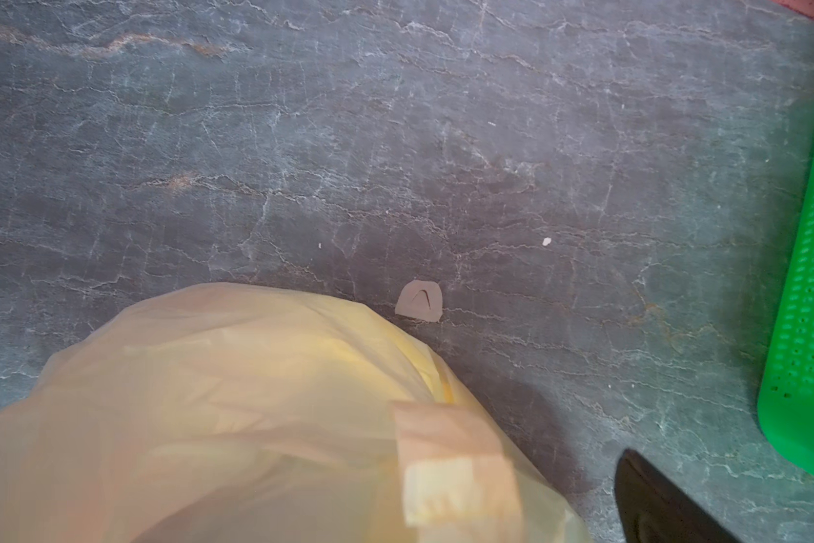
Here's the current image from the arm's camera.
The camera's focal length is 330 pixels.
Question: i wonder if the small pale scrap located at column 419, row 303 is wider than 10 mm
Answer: Yes.

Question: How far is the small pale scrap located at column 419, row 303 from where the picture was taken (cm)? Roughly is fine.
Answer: The camera is 24 cm from the small pale scrap located at column 419, row 303.

